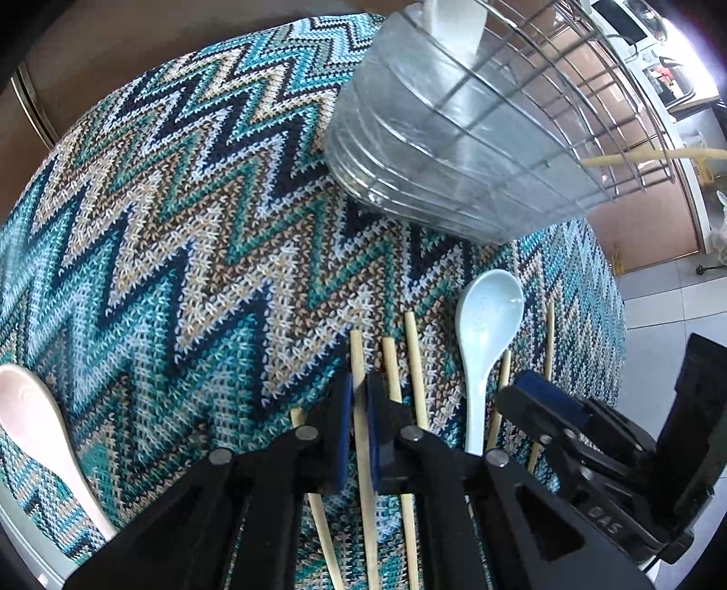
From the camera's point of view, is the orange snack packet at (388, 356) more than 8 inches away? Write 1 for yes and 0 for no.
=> No orange snack packet in view.
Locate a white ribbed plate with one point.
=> White ribbed plate not visible.
